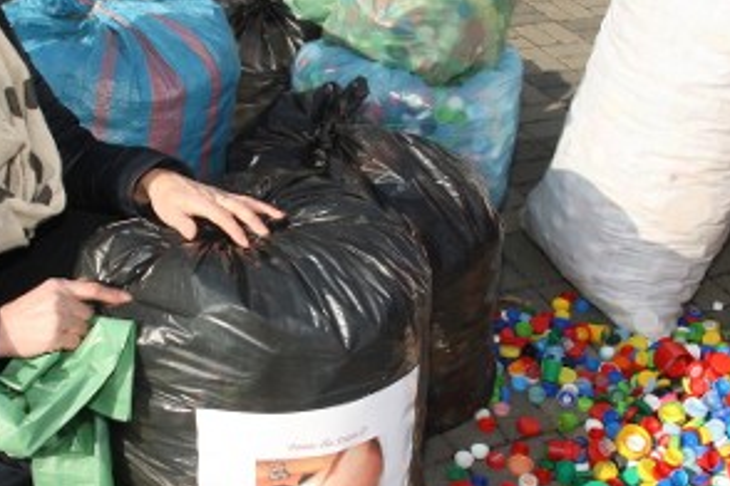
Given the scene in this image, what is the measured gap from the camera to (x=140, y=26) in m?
2.68

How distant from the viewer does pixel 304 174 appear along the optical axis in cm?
205

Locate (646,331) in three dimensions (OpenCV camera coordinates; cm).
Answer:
(78, 25, 286)

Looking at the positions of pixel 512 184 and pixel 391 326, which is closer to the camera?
pixel 391 326

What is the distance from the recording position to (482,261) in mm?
2343

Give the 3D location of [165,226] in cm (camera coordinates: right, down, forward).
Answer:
(-36, -3, 181)

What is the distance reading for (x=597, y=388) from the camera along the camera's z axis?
273 centimetres

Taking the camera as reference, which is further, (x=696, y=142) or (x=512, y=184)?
(x=512, y=184)

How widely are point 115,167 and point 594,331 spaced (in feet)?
4.81

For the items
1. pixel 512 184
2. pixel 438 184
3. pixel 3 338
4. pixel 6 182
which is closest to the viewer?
pixel 3 338

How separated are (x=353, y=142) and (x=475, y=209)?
0.32m

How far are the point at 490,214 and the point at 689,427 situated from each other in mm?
760

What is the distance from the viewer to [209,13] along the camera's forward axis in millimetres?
2807

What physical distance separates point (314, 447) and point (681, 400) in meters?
1.36

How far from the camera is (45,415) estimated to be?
1.60 metres

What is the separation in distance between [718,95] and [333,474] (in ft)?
5.10

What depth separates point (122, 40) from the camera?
2611mm

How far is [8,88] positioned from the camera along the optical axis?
1.95m

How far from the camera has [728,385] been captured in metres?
2.66

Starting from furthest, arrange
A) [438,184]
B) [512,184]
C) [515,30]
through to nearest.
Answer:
[515,30] > [512,184] > [438,184]

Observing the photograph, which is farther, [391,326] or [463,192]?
[463,192]

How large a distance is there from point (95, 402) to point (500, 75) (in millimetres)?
1826

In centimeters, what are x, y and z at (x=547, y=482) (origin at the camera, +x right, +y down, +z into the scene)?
(43, 56, 242)
